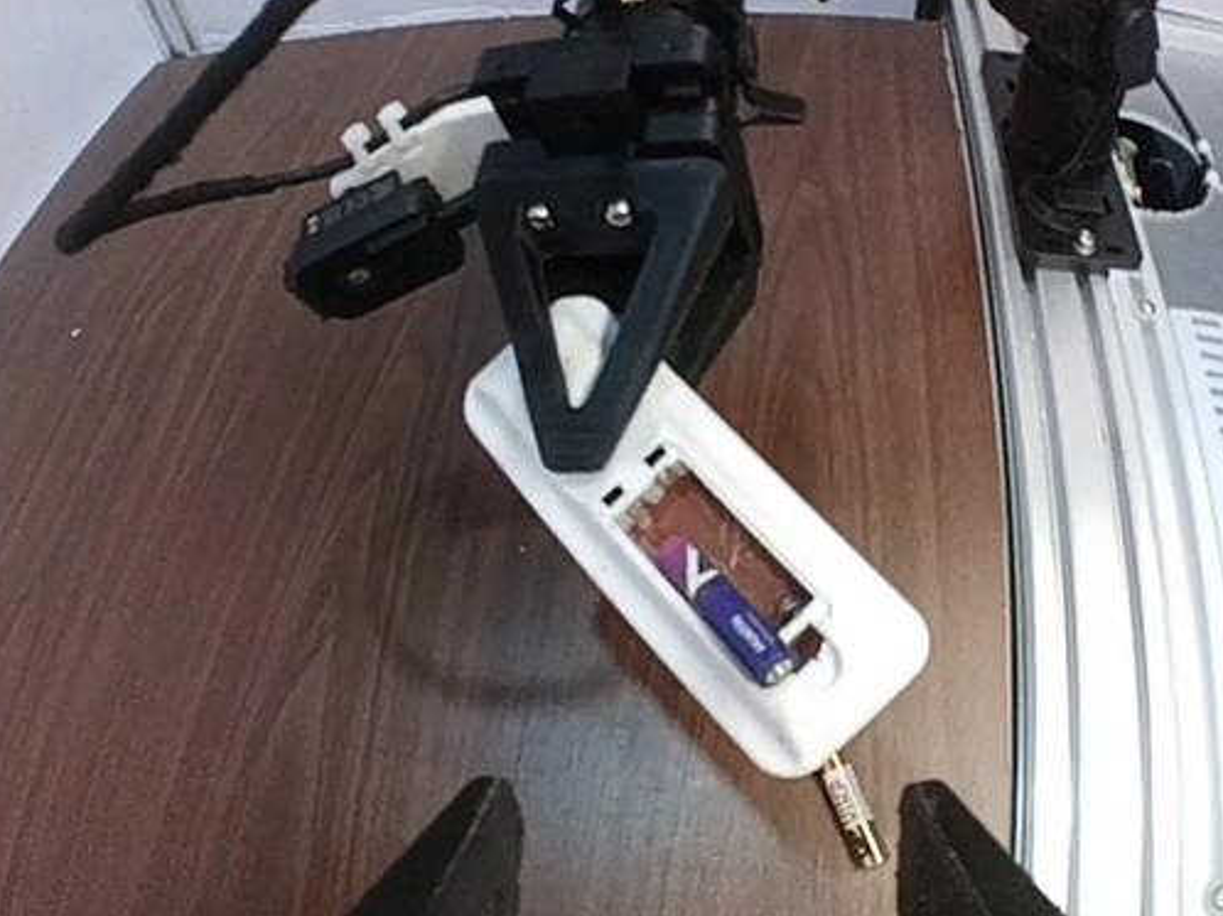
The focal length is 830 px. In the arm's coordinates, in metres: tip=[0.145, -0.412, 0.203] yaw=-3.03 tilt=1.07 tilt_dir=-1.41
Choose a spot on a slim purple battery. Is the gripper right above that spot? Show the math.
Slim purple battery: pixel (686, 566)
Spot straight below the gripper: (751, 889)
Gap right in the image ≈ -0.010 m
Gap up in the image ≈ 0.065 m
Image right, in the arm's axes = (cos(yaw), sin(yaw)) = (cos(-3.03), sin(-3.03)) = (-0.994, -0.111)
Image up, in the arm's axes = (-sin(yaw), cos(yaw)) = (0.111, -0.994)
Move = gap right × image right + gap up × image up = -0.010 × (-0.994, -0.111) + 0.065 × (0.111, -0.994) = (0.017, -0.064) m
New position = tip + move = (0.145, -0.412) + (0.017, -0.064) = (0.162, -0.476) m
Distance to move = √(0.017² + (-0.064)²) = 0.066 m
Lined up (within 0.02 m)? 0.066 ≥ 0.02, so no
